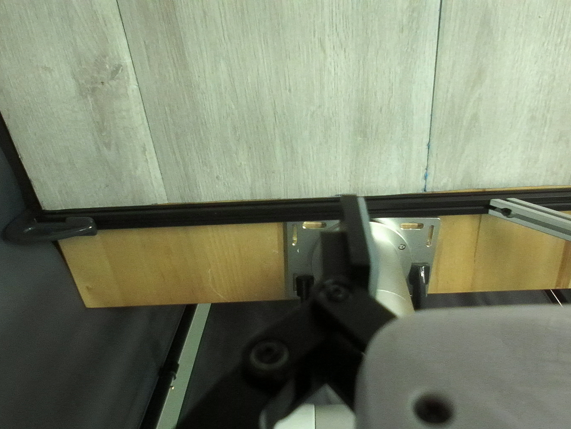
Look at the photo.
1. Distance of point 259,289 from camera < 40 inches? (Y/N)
Y.
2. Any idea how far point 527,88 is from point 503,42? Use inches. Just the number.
2.2
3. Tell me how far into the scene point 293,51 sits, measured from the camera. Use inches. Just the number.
16.9
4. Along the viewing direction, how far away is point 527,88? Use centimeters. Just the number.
43.0
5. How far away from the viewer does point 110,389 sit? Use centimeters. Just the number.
62.5
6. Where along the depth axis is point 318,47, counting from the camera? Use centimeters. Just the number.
42.6
